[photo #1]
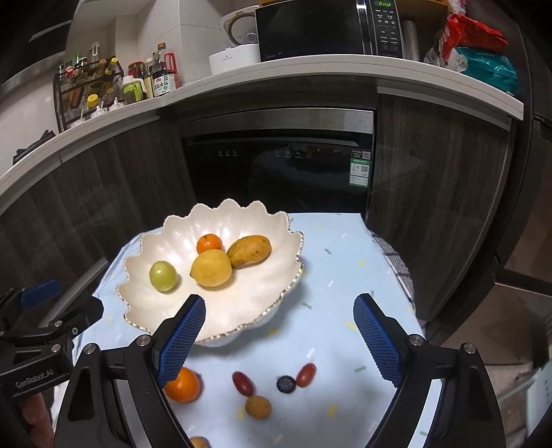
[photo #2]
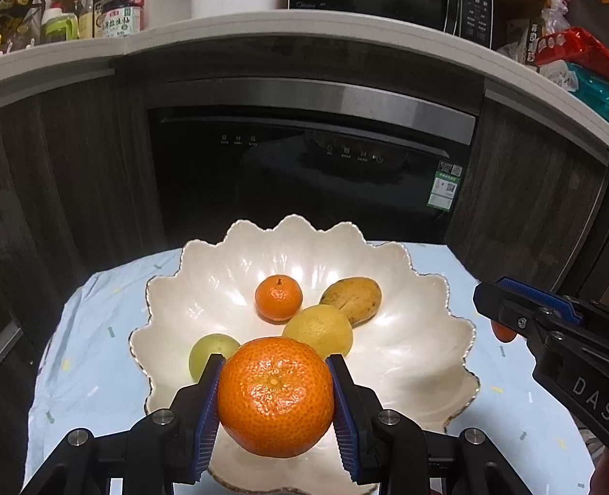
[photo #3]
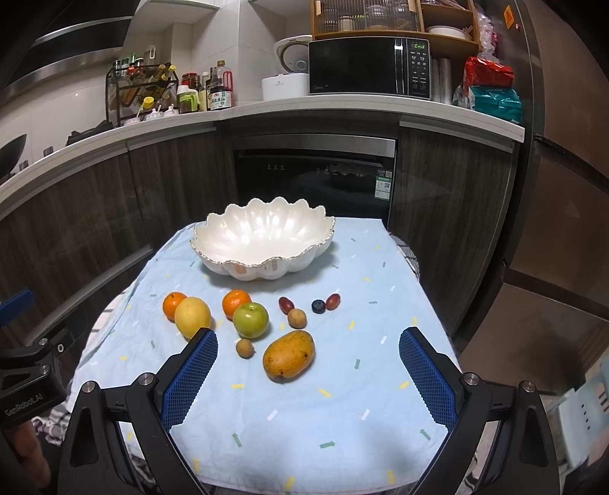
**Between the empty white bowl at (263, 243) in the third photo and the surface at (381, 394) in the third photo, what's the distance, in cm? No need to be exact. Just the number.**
39

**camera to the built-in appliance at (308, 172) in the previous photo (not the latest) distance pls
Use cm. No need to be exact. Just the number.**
51

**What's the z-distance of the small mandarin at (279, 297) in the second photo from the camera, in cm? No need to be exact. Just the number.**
27

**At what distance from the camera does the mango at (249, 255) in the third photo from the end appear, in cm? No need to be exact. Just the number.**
33

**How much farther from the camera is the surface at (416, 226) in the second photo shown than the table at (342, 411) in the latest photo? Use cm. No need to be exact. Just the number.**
30

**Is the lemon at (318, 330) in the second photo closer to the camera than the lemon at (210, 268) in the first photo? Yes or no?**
yes

